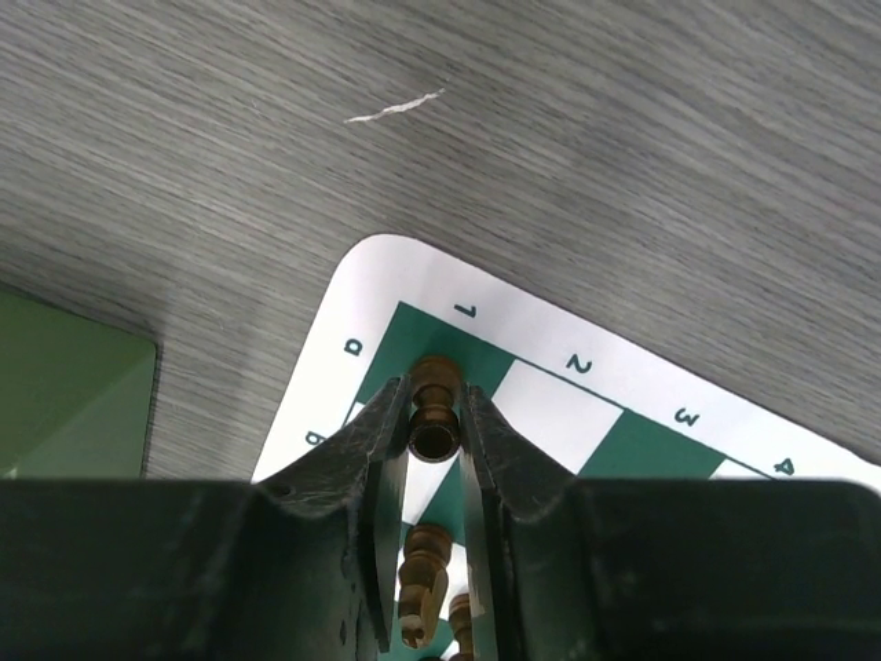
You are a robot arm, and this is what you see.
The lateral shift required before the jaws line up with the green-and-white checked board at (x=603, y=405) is 2.0 inches to the right.
